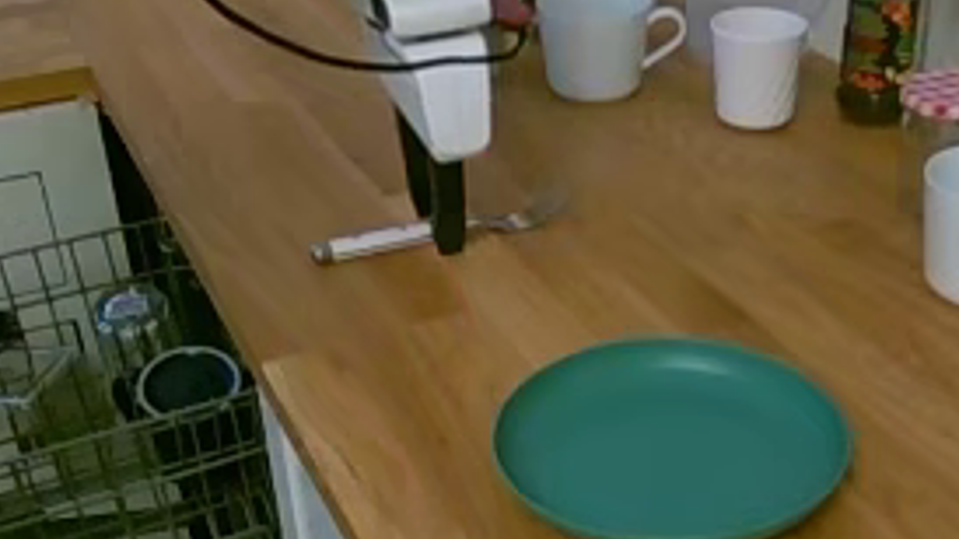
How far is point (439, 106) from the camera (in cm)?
83.1
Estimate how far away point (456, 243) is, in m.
0.946
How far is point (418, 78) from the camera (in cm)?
82.1
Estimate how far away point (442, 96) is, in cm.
82.9
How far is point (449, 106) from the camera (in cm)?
83.3
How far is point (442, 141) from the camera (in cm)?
84.1
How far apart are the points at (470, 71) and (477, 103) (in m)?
0.020
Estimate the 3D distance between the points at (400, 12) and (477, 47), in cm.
5.1
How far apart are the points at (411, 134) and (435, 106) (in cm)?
15.1
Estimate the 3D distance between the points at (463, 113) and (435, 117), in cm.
1.8
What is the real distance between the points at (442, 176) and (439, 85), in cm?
9.1
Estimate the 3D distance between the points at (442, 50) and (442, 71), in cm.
1.3
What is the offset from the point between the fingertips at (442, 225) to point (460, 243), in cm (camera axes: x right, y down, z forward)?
1.7, 1.7, -3.6
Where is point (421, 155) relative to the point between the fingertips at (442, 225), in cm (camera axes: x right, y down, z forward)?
-1.6, -5.2, 0.3
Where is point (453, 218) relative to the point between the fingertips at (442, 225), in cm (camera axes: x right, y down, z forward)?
1.5, 0.1, -5.3
